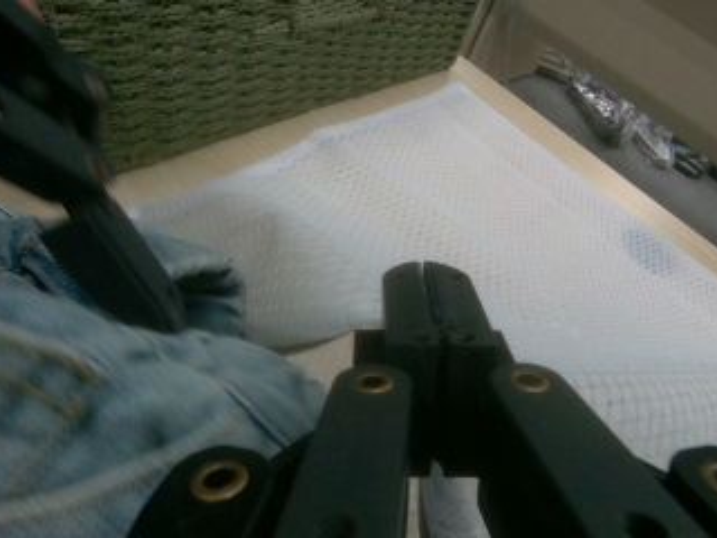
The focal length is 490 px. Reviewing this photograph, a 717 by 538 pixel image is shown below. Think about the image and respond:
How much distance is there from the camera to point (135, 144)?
280 mm

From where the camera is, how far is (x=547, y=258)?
0.348 m

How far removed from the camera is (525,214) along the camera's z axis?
1.222 feet

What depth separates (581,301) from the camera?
1.079 ft

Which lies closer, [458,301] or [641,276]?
[458,301]

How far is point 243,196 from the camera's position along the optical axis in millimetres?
294

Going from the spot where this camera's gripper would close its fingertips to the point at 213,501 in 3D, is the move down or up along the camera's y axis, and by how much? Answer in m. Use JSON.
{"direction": "down", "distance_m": 0.018}

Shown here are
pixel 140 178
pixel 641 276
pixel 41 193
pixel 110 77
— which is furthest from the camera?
pixel 641 276

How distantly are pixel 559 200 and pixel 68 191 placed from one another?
1.195 feet

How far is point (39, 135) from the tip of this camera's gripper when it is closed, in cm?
9.9

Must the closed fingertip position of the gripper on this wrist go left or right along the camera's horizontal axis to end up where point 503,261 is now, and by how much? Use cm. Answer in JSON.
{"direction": "right", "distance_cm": 8.7}

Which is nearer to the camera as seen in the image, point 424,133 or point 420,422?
point 420,422

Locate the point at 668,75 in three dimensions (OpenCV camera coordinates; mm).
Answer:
(871, -544, 1325)

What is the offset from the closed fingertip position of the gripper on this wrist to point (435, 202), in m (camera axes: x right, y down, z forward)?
(0.043, -0.054, 0.239)

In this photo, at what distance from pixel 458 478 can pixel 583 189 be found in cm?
39.8

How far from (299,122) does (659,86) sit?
4.602ft

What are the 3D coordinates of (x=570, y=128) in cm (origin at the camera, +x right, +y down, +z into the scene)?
(85.6, -56.5, 193.0)

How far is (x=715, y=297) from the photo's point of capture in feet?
1.233

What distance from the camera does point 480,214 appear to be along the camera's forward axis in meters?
0.357

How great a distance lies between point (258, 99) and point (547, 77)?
85.44 inches

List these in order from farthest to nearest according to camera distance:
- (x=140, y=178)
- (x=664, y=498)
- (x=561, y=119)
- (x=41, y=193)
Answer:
(x=561, y=119) > (x=140, y=178) > (x=41, y=193) > (x=664, y=498)

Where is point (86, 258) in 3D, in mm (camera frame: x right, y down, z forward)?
(-67, -2, 122)

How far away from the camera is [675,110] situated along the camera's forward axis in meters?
1.352

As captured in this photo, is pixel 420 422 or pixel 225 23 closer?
pixel 420 422

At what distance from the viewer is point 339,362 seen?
0.237 metres

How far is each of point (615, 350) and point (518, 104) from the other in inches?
11.02
